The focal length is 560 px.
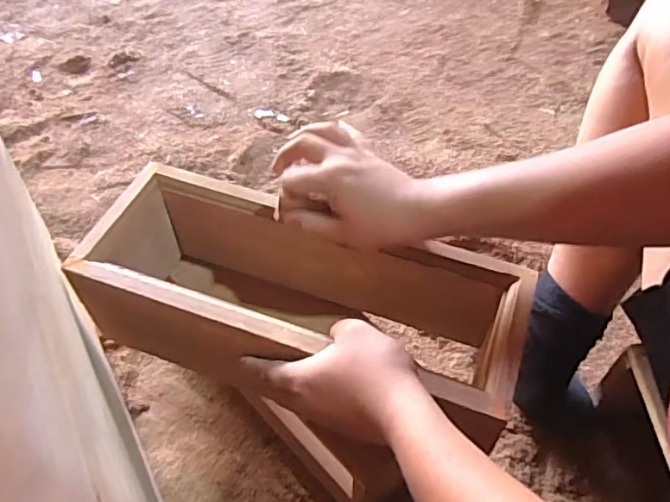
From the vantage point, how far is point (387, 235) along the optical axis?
473mm

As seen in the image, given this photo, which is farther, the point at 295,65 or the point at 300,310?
the point at 295,65

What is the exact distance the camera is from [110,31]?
3.902 feet

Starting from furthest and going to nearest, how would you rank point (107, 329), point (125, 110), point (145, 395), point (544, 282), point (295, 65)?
point (295, 65)
point (125, 110)
point (145, 395)
point (544, 282)
point (107, 329)

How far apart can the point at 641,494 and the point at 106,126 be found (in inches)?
38.36

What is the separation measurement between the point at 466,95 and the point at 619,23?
35.4cm

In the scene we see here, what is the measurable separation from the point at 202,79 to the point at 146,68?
4.69 inches

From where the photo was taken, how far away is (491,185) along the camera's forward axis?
0.45 metres

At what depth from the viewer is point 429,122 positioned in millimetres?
1034

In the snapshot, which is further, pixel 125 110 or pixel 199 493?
pixel 125 110

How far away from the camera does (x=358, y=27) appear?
1234mm

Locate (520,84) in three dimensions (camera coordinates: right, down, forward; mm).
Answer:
(363, -327, 1095)

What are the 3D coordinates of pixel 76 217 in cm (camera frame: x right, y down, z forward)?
(-39.8, -5.1, 86.2)

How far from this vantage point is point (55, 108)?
101.9cm

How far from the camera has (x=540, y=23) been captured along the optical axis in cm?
119.0

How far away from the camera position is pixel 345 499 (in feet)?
2.01

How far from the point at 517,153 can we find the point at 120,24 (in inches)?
34.47

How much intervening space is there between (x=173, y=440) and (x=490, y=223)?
0.46 m

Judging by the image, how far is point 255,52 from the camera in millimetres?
1171

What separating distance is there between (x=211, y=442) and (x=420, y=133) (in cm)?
63.9

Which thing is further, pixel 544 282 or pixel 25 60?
pixel 25 60

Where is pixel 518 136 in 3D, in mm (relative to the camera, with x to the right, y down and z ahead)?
(329, -205, 1003)

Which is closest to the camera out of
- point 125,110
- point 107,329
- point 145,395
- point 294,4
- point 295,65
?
point 107,329
